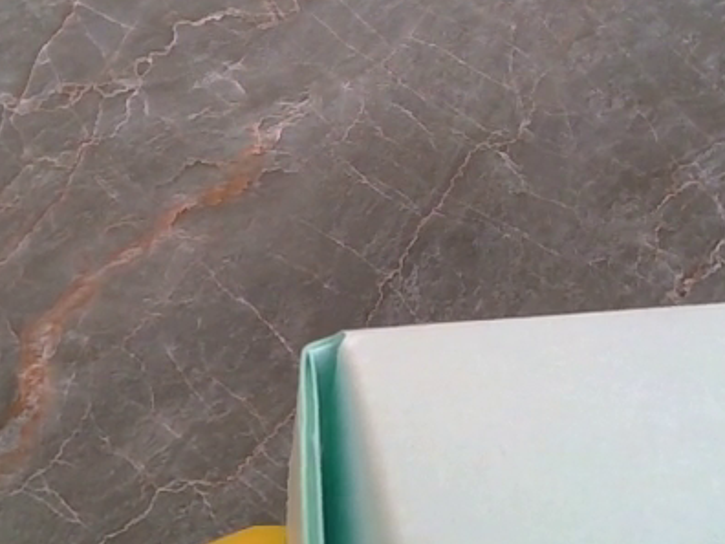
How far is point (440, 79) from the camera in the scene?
0.658ft

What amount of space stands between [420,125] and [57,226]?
0.312ft

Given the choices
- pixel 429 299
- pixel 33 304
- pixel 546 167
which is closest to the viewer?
pixel 33 304

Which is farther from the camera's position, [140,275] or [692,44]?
[692,44]

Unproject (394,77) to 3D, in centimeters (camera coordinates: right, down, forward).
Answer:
(0.8, -5.2, 19.7)

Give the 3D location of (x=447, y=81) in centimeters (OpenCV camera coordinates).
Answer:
(2.3, -5.2, 20.1)

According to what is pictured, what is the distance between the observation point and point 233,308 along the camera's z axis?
16.2 centimetres

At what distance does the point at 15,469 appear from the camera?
138 mm

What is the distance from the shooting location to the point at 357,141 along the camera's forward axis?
0.613ft

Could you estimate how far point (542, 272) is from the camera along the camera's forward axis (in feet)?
0.61

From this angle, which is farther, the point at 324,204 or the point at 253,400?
the point at 324,204

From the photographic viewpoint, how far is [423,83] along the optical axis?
19.9 cm

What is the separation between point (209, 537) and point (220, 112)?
0.10 metres

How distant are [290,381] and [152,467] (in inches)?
1.35

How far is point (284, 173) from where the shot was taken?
17.8 centimetres

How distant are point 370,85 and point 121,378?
10.0 centimetres

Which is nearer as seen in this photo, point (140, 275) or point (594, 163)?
point (140, 275)

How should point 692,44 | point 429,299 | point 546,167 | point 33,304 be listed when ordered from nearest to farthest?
point 33,304, point 429,299, point 546,167, point 692,44

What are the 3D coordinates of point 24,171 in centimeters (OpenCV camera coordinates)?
(-7.8, -2.3, 16.2)

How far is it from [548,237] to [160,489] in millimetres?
114

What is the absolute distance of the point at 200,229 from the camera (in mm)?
167

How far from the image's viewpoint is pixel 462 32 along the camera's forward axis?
0.687 feet

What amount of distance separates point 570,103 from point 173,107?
0.11m
